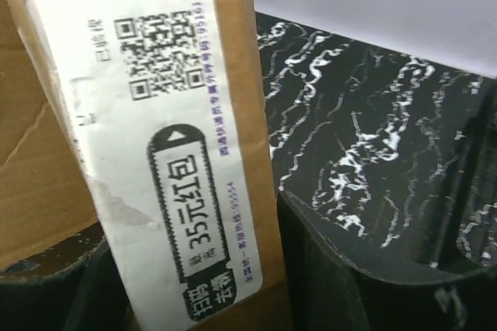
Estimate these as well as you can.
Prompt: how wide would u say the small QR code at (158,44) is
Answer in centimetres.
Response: Probably around 1.6 centimetres.

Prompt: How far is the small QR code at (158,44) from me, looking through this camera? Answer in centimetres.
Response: Roughly 7.3 centimetres.

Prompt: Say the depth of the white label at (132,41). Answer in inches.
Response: I'd say 2.8 inches.

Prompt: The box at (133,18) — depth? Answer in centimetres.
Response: I'd say 7.0 centimetres.

